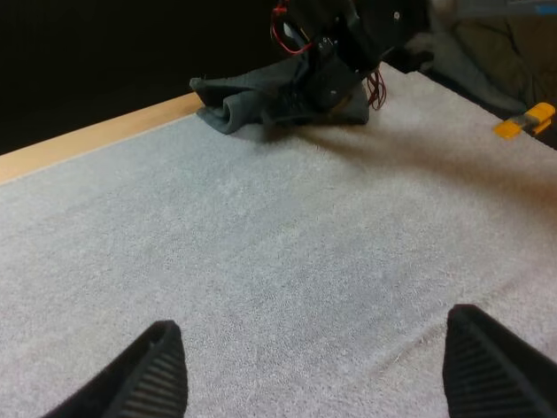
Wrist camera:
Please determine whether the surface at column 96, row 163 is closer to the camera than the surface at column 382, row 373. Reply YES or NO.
NO

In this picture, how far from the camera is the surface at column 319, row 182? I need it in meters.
0.640 meters

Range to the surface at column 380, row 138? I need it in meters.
0.711 meters

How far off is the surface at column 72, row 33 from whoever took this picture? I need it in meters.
0.725 meters

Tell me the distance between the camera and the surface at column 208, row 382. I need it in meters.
0.448 meters

